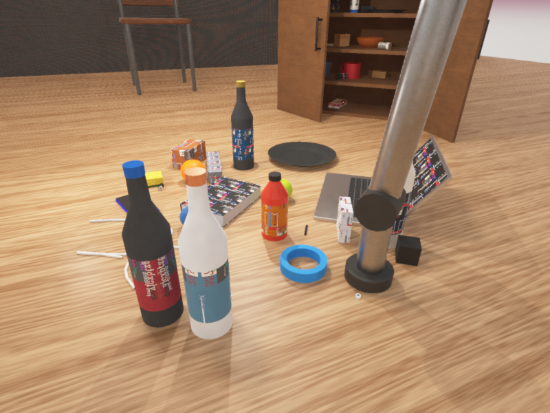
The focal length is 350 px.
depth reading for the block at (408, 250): 77.0 cm
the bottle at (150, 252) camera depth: 54.7 cm
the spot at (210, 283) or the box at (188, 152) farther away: the box at (188, 152)
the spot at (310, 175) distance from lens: 121.5 cm
